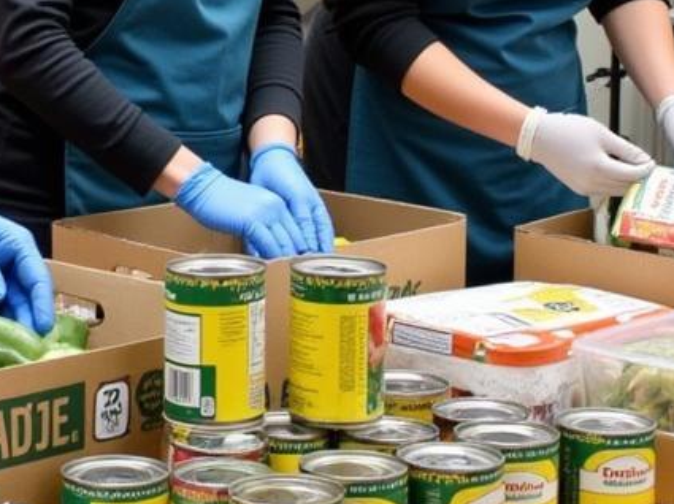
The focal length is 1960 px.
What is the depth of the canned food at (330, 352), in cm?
150.7
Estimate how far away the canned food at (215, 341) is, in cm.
149.4
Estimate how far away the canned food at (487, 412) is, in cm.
161.7
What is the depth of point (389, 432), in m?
1.518
